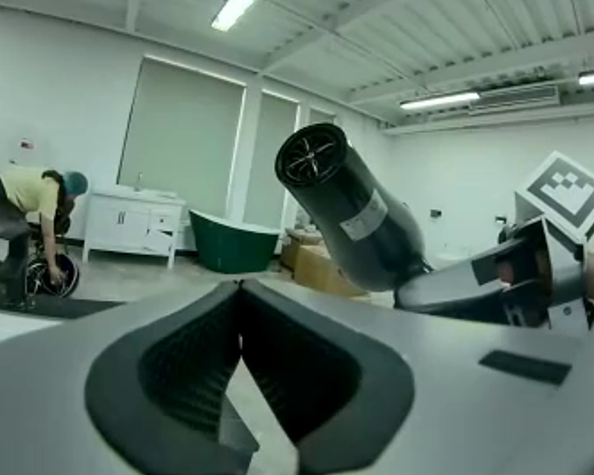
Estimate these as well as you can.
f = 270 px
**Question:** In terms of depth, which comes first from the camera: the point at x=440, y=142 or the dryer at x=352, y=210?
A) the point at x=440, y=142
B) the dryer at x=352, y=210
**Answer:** B) the dryer at x=352, y=210

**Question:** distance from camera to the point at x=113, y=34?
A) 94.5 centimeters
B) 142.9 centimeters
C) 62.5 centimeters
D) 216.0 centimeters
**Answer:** D) 216.0 centimeters

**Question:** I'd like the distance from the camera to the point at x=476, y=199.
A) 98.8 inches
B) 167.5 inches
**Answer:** B) 167.5 inches

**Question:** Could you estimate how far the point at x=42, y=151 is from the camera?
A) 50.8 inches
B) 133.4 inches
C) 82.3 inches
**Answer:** C) 82.3 inches

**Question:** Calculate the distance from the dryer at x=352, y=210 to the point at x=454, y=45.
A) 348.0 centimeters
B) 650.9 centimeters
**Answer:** A) 348.0 centimeters

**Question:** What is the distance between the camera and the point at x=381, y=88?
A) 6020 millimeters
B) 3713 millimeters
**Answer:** B) 3713 millimeters

